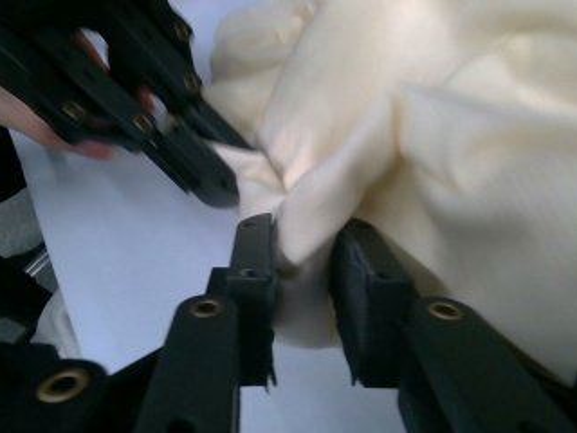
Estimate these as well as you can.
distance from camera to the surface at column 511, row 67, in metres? I'd say 0.122 m.
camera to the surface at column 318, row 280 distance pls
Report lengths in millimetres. 96 mm, roughly.
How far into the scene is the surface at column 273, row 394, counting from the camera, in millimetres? That's 146 mm.
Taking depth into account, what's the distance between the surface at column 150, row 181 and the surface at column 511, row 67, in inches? About 7.1 in, straight-line.
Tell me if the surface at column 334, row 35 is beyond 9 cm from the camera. Yes
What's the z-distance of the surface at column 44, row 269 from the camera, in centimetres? The surface at column 44, row 269 sits about 121.6 cm away.
